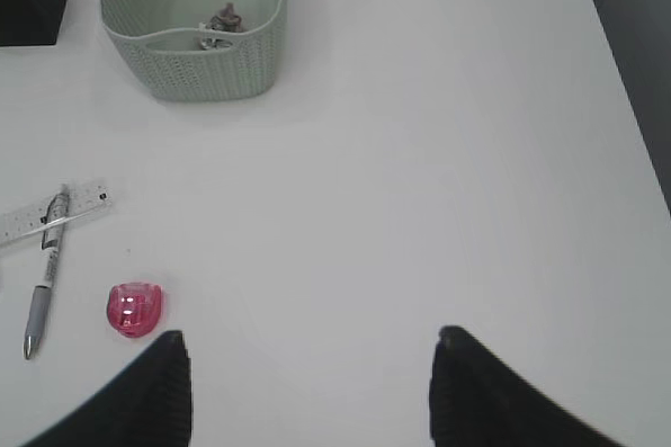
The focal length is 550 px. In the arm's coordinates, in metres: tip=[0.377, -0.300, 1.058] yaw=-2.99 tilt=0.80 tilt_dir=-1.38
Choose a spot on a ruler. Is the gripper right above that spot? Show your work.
Ruler: pixel (24, 222)
Going straight down, the gripper lands at: (314, 413)
Gap right in the image ≈ -0.238 m
Gap up in the image ≈ 0.155 m
Image right, in the arm's axes = (cos(yaw), sin(yaw)) = (cos(-2.99), sin(-2.99)) = (-0.989, -0.151)
Image up, in the arm's axes = (-sin(yaw), cos(yaw)) = (0.151, -0.989)
Move = gap right × image right + gap up × image up = -0.238 × (-0.989, -0.151) + 0.155 × (0.151, -0.989) = (0.259, -0.117) m
Goal = tip + move = (0.377, -0.300) + (0.259, -0.117) = (0.636, -0.417) m
Length of the move = √(0.259² + (-0.117)²) = 0.284 m
Lined up (within 0.02 m)? 0.284 ≥ 0.02, so no
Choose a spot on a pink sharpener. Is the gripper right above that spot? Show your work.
Pink sharpener: pixel (134, 306)
Going straight down, the gripper lands at: (314, 413)
Gap right in the image ≈ -0.133 m
Gap up in the image ≈ 0.076 m
Image right, in the arm's axes = (cos(yaw), sin(yaw)) = (cos(-2.99), sin(-2.99)) = (-0.989, -0.151)
Image up, in the arm's axes = (-sin(yaw), cos(yaw)) = (0.151, -0.989)
Move = gap right × image right + gap up × image up = -0.133 × (-0.989, -0.151) + 0.076 × (0.151, -0.989) = (0.143, -0.055) m
Goal = tip + move = (0.377, -0.300) + (0.143, -0.055) = (0.520, -0.355) m
Length of the move = √(0.143² + (-0.055)²) = 0.153 m
Lined up (within 0.02 m)? 0.153 ≥ 0.02, so no
